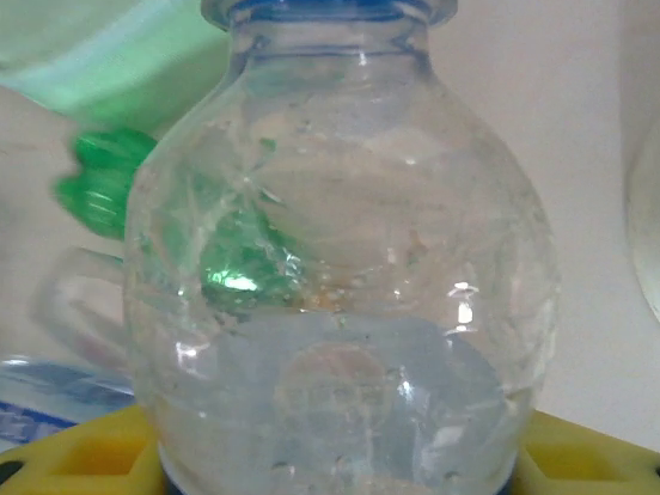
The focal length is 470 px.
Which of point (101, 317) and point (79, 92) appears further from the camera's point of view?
point (101, 317)

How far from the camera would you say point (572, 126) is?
0.268m

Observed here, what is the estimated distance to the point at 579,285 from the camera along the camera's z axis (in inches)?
10.04

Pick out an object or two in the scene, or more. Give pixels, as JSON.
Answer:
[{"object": "clear plastic bottle", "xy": [341, 268]}]

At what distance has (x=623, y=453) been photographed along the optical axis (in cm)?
6.7

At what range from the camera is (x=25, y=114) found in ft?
1.023

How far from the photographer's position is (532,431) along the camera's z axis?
0.243 feet

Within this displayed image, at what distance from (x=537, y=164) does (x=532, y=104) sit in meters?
0.036

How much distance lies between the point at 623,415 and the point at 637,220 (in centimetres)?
10.2

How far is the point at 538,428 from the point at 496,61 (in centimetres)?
25.7

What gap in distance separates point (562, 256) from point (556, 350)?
52 mm

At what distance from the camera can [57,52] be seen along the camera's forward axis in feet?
0.689

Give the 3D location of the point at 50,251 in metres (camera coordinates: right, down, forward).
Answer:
(-0.176, 0.003, 0.295)

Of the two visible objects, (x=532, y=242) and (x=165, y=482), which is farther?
(x=532, y=242)

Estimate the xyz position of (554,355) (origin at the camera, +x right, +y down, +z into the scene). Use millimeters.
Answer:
(121, 58, 252)

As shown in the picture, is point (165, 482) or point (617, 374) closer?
point (165, 482)

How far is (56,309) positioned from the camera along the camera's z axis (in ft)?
0.949

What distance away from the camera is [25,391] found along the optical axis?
8.98 inches
